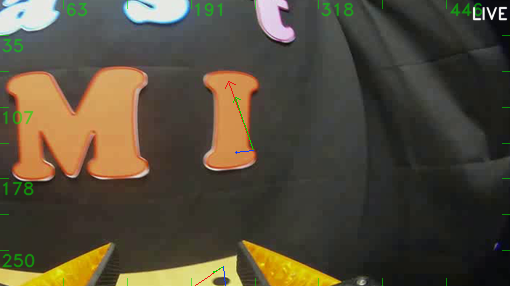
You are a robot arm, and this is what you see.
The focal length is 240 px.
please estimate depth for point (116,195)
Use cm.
It's roughly 54.8 cm from the lens.
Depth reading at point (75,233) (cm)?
Close to 47.1 cm.
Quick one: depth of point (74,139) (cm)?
About 47.6 cm from the camera.
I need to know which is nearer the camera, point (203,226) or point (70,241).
The closer one is point (70,241).
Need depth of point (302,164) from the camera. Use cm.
Point (302,164) sits about 88.9 cm away.
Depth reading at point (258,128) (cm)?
Roughly 79.9 cm.
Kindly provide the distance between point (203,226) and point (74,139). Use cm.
It's about 51.2 cm.
